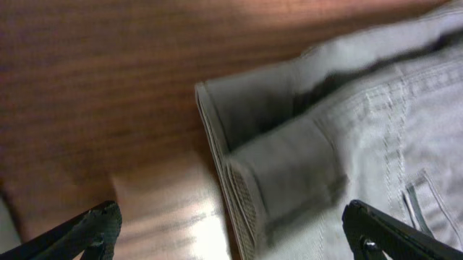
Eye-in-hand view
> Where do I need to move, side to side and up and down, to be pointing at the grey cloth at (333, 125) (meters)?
0.041m to the right, then 0.032m up
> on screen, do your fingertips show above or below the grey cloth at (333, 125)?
below
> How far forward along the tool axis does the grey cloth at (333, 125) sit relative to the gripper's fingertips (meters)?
0.015m
